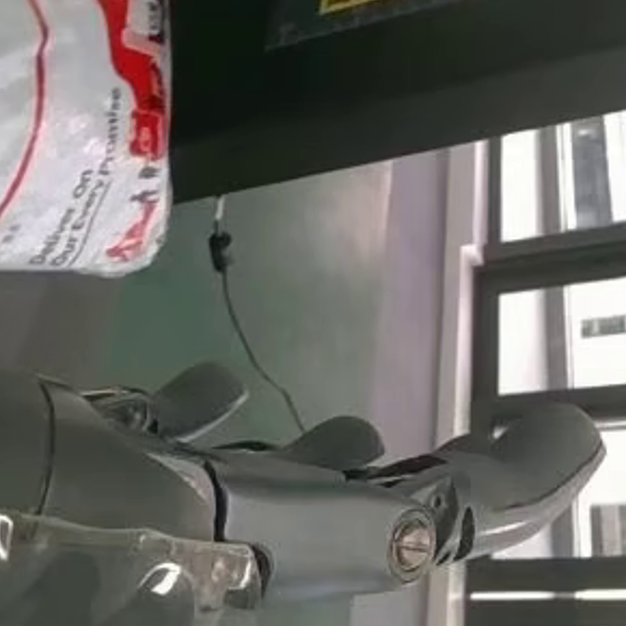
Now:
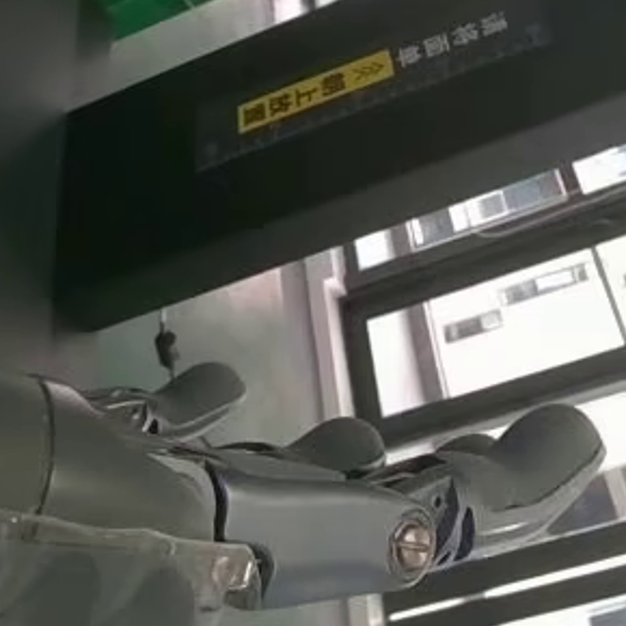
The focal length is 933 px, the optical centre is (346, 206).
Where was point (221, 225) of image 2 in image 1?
[277, 109]
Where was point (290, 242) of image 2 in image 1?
[357, 140]
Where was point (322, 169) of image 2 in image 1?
[400, 60]
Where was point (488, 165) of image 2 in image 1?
[594, 79]
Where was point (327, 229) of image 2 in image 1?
[393, 131]
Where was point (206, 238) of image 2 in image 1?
[258, 121]
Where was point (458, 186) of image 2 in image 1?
[554, 101]
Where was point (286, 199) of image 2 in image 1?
[352, 89]
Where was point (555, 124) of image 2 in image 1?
out of view
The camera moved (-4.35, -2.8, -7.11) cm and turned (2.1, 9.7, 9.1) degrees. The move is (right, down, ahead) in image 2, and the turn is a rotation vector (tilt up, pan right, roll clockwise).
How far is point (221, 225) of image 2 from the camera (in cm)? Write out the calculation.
Match in image 1: (277, 109)
Lens distortion: small
Without the rotation = (277, 109) rotated by (-2.1, -9.7, -9.1) degrees = (103, 166)
Shift in x = 103 - 221 = -118 px
Pixels from centre = 103 - 346 = -243 px
Depth = (focal length * move right - pixels from centre * move ahead) / shift = (933 * (-4.35) - (-243) * (-7.11)) / (-118) = (-4058.55 - 1727.73) / (-118) = -5786.28 / (-118) = 49.0 cm
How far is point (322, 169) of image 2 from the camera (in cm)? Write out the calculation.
Match in image 1: (400, 60)
Lens distortion: small
Without the rotation = (400, 60) rotated by (-2.1, -9.7, -9.1) degrees = (221, 100)
Shift in x = 221 - 322 = -101 px
Pixels from centre = 221 - 346 = -125 px
Depth = (focal length * move right - pixels from centre * move ahead) / shift = (933 * (-4.35) - (-125) * (-7.11)) / (-101) = (-4058.55 - 888.75) / (-101) = -4947.3 / (-101) = 49.0 cm
